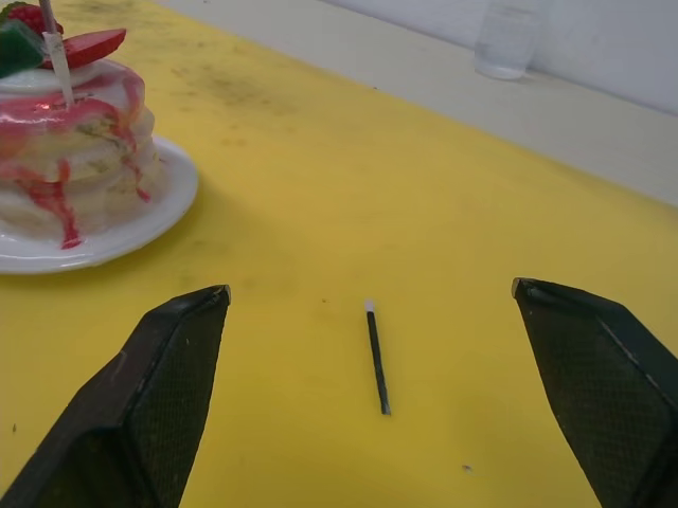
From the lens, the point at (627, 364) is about 6 cm away.
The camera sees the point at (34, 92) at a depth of 16 cm.
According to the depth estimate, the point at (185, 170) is 22 cm from the camera.
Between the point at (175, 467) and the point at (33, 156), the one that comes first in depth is the point at (175, 467).
